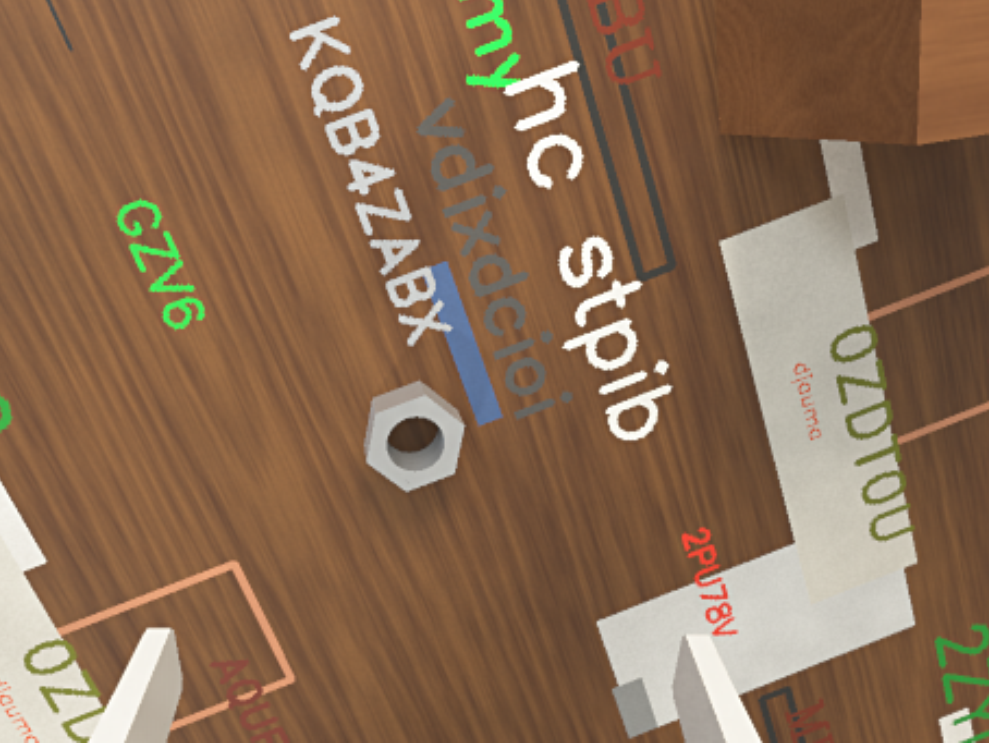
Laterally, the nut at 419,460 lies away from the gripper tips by 0.2cm left.
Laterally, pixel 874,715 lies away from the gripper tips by 12.0cm right.
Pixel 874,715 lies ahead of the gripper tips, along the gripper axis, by 5.5cm.
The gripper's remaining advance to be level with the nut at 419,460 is 5.1cm.
